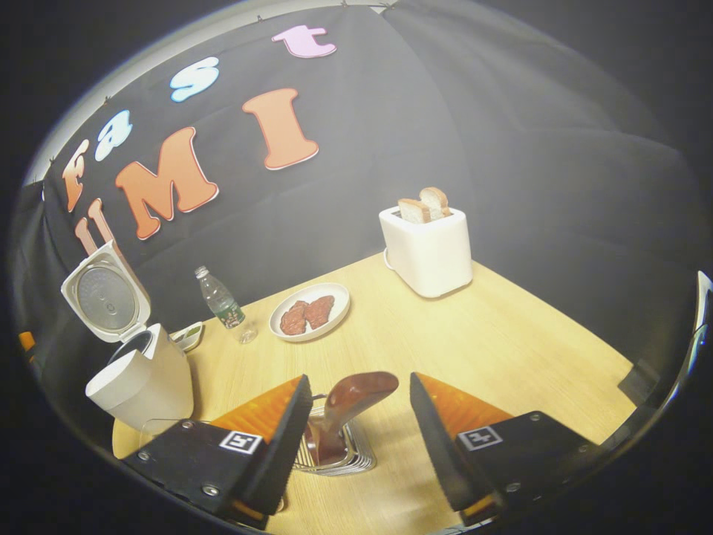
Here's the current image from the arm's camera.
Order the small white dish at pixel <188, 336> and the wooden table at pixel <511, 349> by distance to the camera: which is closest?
the wooden table
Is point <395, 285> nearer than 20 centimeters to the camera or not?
no
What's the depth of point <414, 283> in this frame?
45.0 centimeters
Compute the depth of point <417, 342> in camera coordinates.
34.9 centimeters
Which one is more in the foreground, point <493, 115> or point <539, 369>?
point <539, 369>
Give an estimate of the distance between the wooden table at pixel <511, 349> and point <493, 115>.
66.3 centimeters
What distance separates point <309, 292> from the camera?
60.1 centimeters
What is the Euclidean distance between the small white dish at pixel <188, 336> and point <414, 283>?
71.3 centimeters
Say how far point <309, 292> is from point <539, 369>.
53.2 centimeters
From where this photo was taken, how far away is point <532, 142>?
40.5 centimeters
